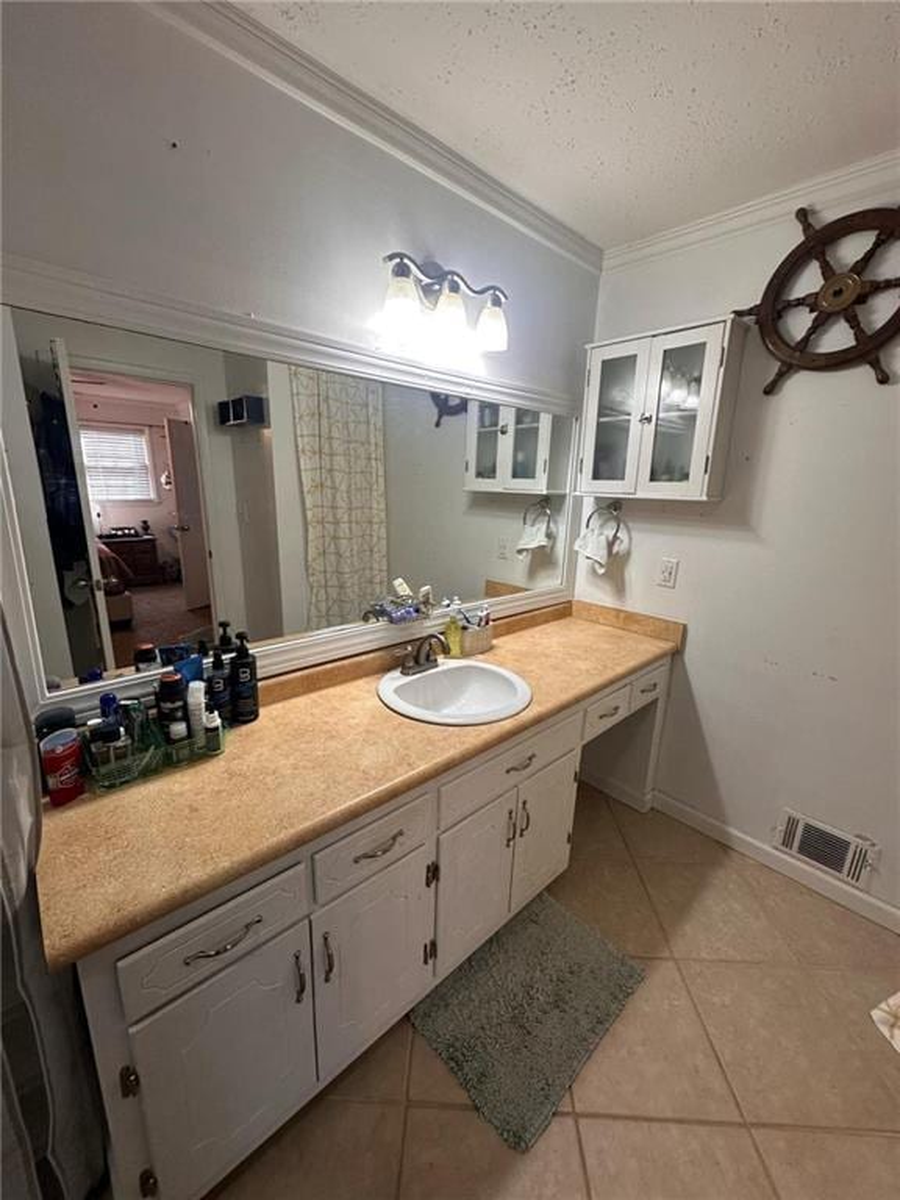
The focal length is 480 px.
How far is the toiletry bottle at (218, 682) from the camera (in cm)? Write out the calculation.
Edge pixels: (218, 649), (223, 724)
True span ≈ 18.6 cm
Span in pixels = √((223 - 218)² + (724 - 649)²) = 75 px
Depth = focal length × true span / span in pixels = 480 × 18.6 / 75 = 119.0 cm
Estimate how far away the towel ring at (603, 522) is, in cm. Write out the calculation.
Edge pixels: (610, 500), (610, 545)
True span ≈ 19.5 cm
Span in pixels = 545 - 500 = 45 px
Depth = focal length × true span / span in pixels = 480 × 19.5 / 45 = 208.0 cm
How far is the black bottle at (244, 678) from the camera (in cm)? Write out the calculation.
Edge pixels: (242, 632), (245, 724)
True span ≈ 23.2 cm
Span in pixels = √((245 - 242)² + (724 - 632)²) = 92 px
Depth = focal length × true span / span in pixels = 480 × 23.2 / 92 = 121.0 cm
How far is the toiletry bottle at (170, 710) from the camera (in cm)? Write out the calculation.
Edge pixels: (168, 670), (174, 743)
True span ≈ 15.6 cm
Span in pixels = √((174 - 168)² + (743 - 670)²) = 73 px
Depth = focal length × true span / span in pixels = 480 × 15.6 / 73 = 102.6 cm
